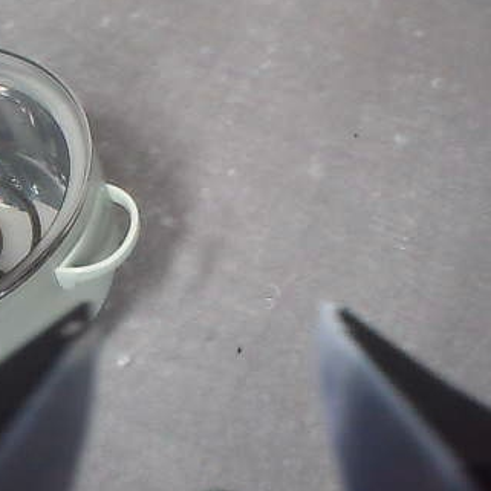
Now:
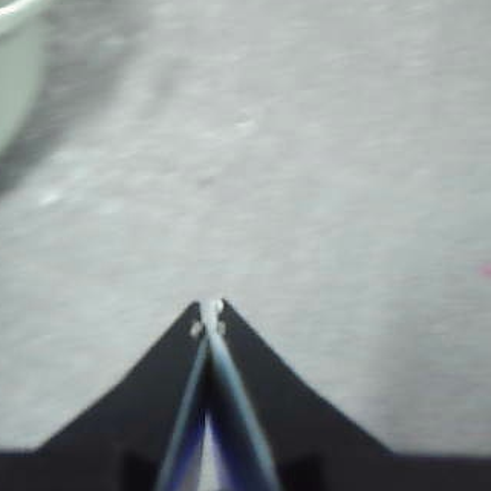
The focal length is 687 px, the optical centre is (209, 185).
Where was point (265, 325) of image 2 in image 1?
[284, 474]
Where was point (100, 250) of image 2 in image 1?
[160, 407]
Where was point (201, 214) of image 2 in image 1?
[236, 379]
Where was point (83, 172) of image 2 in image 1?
[146, 339]
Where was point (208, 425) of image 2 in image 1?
on the gripper
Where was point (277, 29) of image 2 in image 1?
[295, 212]
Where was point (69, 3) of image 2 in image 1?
[132, 186]
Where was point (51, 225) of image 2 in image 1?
[123, 385]
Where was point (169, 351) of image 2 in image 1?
on the gripper
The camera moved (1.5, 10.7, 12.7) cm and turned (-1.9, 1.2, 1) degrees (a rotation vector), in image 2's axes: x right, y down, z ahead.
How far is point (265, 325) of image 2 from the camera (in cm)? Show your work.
In image 1: (284, 474)
Lens distortion: small
With the camera's turn undone = (284, 474) rotated by (1.9, -1.2, -1) degrees = (273, 446)
Disparity in y = 446 − 325 = 121 px
Pixels from centre = 446 − 185 = 261 px
Depth = (focal length × move down − pixels from centre × move ahead) / disparity = (687 × 10.7 − 261 × 12.7) / 121 = (7350.9 − 3314.7) / 121 = 4036.2 / 121 = 33.4 cm
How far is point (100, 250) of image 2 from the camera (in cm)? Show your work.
In image 1: (160, 407)
Lens distortion: small
With the camera's turn undone = (160, 407) rotated by (1.9, -1.2, -1) degrees = (150, 383)
Disparity in y = 383 − 250 = 133 px
Pixels from centre = 383 − 185 = 198 px
Depth = (focal length × move down − pixels from centre × move ahead) / disparity = (687 × 10.7 − 198 × 12.7) / 133 = (7350.9 − 2514.6) / 133 = 4836.3 / 133 = 36.4 cm
